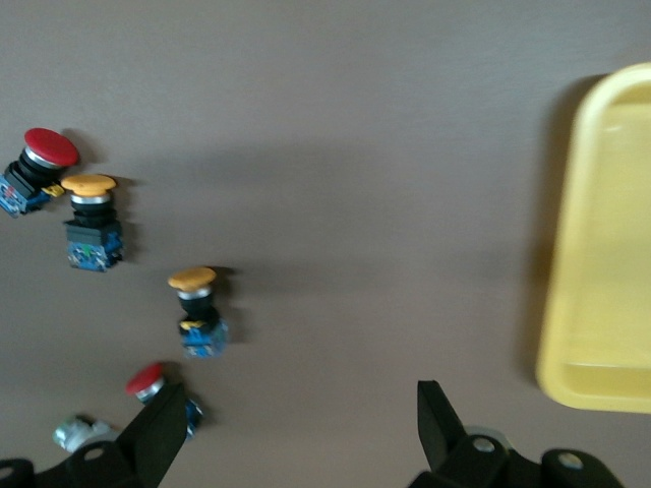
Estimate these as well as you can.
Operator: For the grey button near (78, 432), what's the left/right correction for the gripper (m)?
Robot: 0.260 metres left
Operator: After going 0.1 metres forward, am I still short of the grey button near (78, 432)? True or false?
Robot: True
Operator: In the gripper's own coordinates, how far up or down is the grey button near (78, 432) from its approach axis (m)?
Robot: 0.175 metres down
